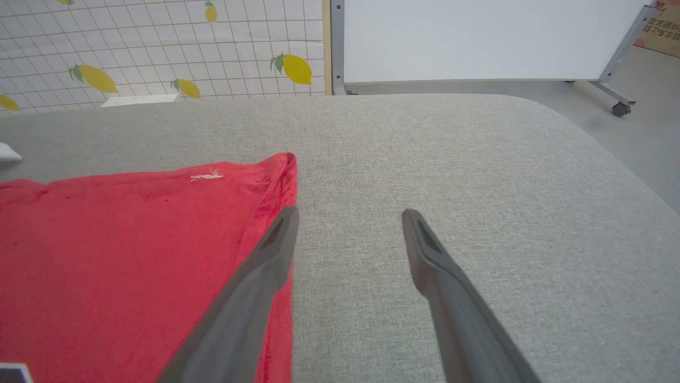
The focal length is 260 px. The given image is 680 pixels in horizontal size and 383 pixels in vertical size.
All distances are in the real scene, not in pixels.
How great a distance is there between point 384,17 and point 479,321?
100.9cm

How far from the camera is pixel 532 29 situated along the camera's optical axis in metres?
0.922

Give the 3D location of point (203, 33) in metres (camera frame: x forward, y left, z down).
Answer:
(0.697, 0.370, -0.425)

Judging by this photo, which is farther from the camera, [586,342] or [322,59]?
[322,59]

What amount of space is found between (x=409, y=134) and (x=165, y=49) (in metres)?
0.784

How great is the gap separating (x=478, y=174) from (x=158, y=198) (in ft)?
0.896

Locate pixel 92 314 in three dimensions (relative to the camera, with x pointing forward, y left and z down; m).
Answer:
(0.146, 0.144, 0.072)

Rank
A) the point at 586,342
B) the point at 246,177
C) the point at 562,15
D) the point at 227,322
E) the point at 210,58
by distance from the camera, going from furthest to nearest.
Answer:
the point at 562,15
the point at 210,58
the point at 246,177
the point at 586,342
the point at 227,322

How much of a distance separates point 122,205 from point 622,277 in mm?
370

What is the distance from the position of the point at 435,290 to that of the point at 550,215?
19.6 cm

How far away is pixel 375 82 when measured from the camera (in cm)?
103.4

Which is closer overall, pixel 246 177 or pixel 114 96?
pixel 246 177

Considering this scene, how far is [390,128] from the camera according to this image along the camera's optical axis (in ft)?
0.960

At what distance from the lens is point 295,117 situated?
307 mm

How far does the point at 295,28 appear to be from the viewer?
0.709 metres

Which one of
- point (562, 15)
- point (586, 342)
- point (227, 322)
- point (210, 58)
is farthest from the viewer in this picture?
point (562, 15)

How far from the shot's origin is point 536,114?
33.7 cm

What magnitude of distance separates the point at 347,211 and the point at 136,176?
18.3 cm

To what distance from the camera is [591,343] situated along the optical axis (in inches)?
5.80

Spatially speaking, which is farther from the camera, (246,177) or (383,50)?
(383,50)

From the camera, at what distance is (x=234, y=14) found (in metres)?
0.673

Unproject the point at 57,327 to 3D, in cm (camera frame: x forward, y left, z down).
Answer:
(14.0, 16.2, 7.8)

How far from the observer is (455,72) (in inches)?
40.08
